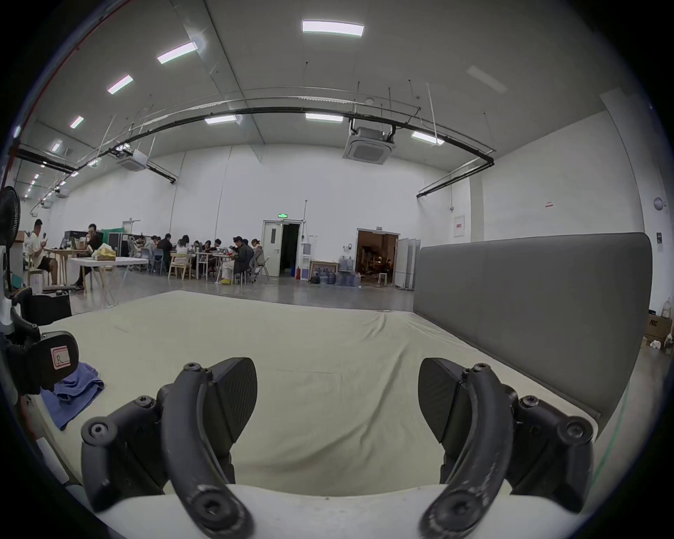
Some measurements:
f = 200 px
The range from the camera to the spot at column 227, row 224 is 6.8m.
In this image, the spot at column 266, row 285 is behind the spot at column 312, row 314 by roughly 4.0m.
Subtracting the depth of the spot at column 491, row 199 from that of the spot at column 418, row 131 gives -2.6m.
